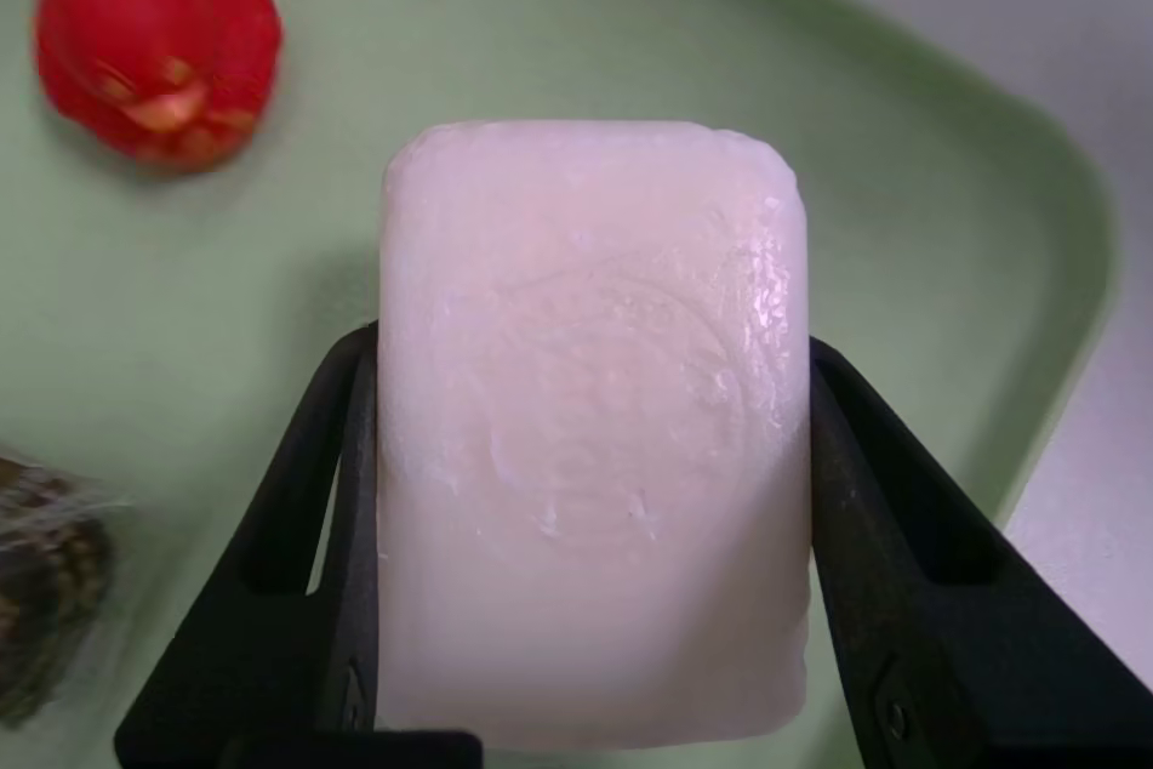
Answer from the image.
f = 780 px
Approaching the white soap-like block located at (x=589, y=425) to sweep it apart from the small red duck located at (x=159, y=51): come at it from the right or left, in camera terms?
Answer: left
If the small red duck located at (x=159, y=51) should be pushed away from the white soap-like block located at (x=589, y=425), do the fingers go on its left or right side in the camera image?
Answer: right
